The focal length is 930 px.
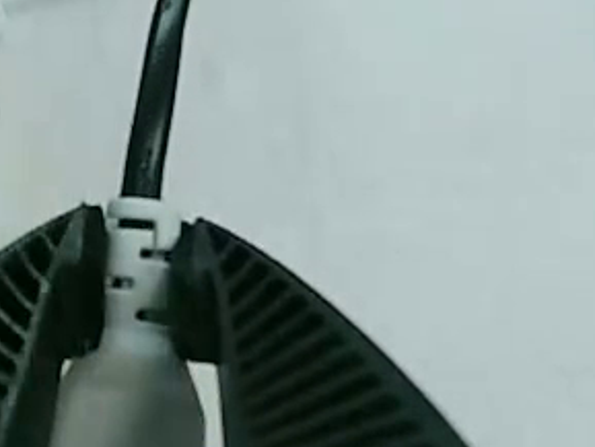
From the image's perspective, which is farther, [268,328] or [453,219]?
[453,219]

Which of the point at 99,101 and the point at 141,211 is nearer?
the point at 141,211

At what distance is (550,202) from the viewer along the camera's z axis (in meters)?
0.36

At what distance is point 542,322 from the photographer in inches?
13.84

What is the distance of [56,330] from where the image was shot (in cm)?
11.6

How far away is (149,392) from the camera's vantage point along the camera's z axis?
0.13m

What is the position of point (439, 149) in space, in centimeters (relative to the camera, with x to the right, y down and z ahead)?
(5.2, -2.8, 35.7)

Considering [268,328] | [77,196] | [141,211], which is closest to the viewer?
[268,328]

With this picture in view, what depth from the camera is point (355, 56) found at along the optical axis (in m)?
0.36

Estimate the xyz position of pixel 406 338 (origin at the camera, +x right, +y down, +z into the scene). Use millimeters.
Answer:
(37, 39, 340)

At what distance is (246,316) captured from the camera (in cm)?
11.6

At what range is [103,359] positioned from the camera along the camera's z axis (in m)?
0.13

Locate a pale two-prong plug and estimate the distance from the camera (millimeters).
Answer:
(128, 413), 129 millimeters

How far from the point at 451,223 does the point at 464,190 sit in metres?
0.01

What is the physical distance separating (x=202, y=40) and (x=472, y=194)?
0.11 m

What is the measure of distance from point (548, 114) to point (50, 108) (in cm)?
18.7

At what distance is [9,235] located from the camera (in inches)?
12.54

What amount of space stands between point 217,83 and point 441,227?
9.6 cm
